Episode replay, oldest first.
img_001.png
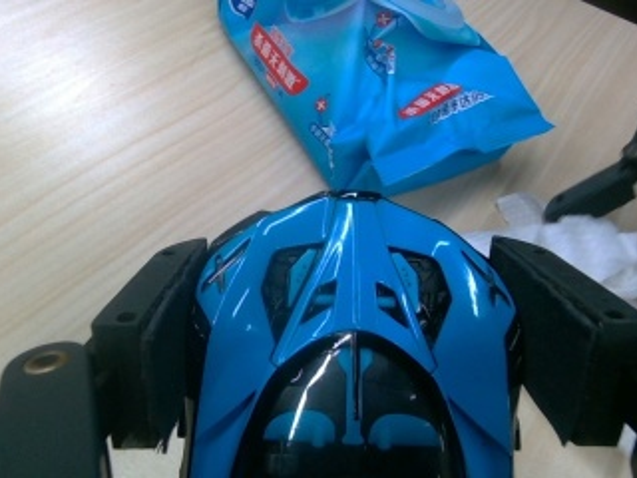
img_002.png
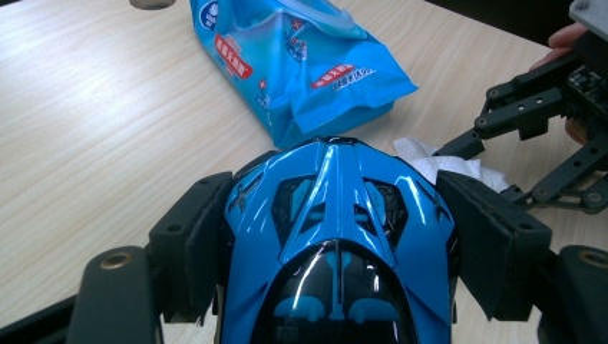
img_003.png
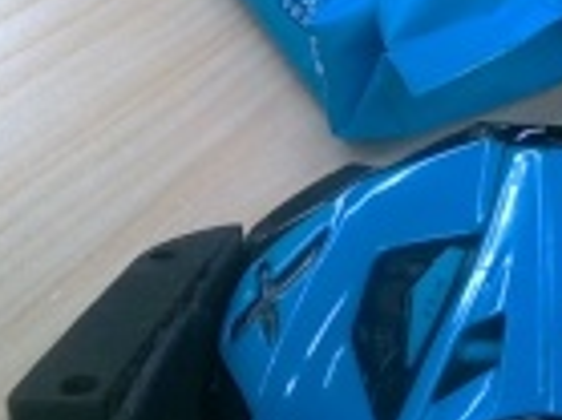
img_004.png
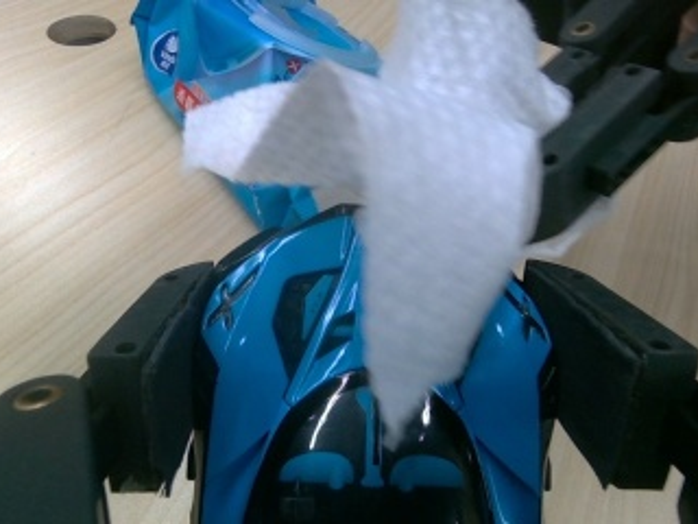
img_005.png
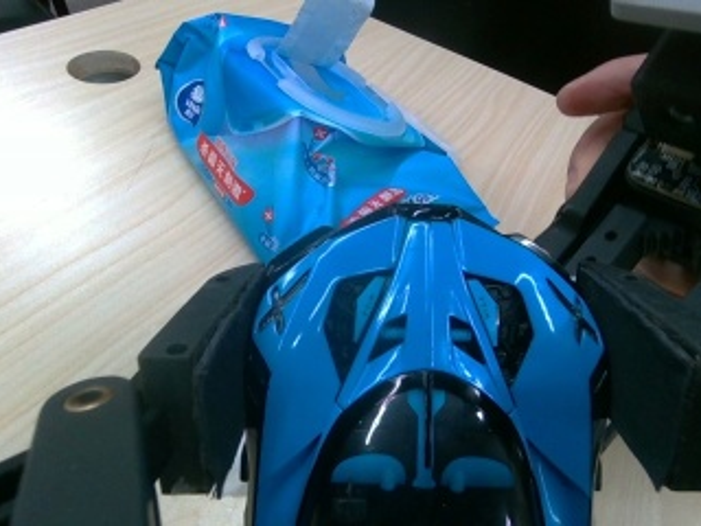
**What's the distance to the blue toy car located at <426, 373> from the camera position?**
about 0.072 meters

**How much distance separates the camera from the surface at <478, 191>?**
about 0.324 meters

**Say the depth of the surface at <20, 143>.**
about 0.296 meters

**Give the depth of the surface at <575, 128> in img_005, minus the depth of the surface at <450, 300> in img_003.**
0.323 meters

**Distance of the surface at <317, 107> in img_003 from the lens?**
about 0.241 meters

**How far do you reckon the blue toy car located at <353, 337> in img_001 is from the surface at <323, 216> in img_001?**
about 0.025 meters

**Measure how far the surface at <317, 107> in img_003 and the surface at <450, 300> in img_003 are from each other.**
about 0.169 meters

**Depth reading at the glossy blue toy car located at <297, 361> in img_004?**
about 0.075 meters

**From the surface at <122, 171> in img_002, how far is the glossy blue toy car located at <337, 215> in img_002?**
about 0.192 meters

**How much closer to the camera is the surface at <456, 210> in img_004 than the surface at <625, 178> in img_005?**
0.050 meters

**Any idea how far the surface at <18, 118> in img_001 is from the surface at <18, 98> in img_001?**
about 0.017 meters

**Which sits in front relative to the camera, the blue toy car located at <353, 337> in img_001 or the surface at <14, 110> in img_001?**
the blue toy car located at <353, 337> in img_001

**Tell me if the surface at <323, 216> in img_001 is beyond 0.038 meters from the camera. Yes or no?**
yes

